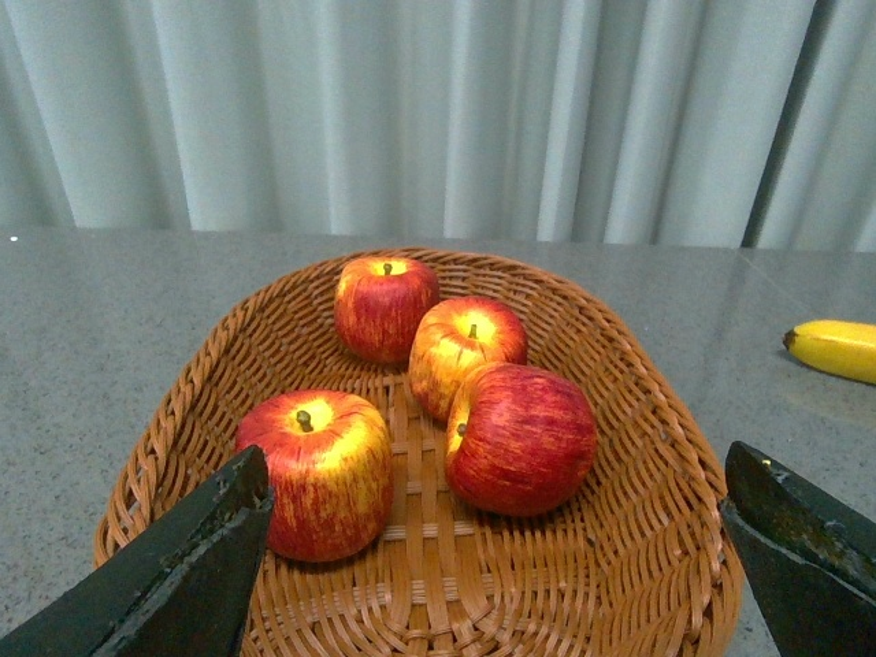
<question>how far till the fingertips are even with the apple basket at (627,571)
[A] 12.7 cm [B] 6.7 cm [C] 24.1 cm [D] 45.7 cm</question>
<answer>[B] 6.7 cm</answer>
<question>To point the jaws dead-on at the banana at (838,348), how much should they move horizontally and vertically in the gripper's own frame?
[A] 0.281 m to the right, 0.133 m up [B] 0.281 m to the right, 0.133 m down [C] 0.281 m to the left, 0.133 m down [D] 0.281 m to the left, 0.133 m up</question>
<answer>[B] 0.281 m to the right, 0.133 m down</answer>
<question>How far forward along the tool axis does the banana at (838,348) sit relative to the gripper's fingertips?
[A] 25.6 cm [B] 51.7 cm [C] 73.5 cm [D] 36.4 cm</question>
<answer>[A] 25.6 cm</answer>
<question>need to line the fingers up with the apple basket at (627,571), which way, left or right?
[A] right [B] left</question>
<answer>[A] right</answer>
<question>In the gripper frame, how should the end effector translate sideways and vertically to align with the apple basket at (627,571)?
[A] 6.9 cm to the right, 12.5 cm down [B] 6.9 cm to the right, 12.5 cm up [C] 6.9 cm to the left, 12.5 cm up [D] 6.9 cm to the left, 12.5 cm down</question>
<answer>[A] 6.9 cm to the right, 12.5 cm down</answer>
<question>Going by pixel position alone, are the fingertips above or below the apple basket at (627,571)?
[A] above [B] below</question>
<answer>[A] above</answer>
